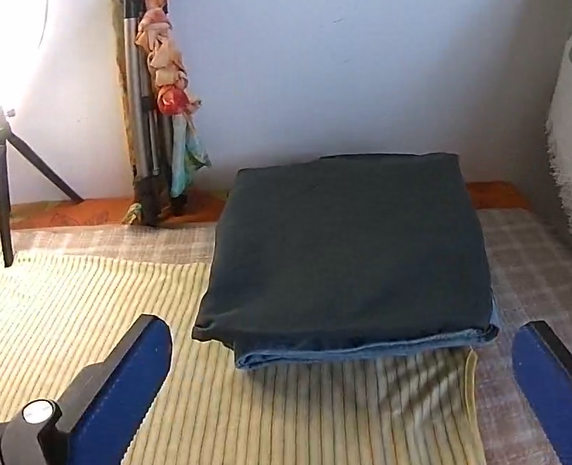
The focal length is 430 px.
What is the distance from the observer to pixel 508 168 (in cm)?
59.6

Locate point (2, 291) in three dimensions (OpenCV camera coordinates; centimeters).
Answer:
(-35.4, 7.7, 45.2)

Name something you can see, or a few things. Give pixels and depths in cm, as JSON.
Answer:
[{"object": "dark green pants", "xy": [351, 264], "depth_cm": 37.5}, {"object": "small tripod", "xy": [1, 177], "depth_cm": 47.8}]

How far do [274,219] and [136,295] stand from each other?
0.172 meters

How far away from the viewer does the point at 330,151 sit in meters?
0.581

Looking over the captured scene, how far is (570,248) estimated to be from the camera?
0.469 metres

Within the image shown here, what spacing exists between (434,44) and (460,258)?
0.953 ft

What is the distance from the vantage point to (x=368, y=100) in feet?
1.754

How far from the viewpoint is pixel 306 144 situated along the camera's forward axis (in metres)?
0.574

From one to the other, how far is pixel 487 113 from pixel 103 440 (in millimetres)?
600

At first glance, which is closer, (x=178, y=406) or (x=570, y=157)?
(x=178, y=406)

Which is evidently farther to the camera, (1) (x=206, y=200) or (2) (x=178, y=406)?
(1) (x=206, y=200)

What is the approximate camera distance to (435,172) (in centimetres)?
43.6

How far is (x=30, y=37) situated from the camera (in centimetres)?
43.2

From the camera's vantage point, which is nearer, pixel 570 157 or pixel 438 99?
pixel 570 157

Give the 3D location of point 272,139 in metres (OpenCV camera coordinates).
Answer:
(-0.019, -0.123, 0.567)

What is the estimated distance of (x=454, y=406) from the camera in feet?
1.082

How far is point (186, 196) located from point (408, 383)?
0.372 m
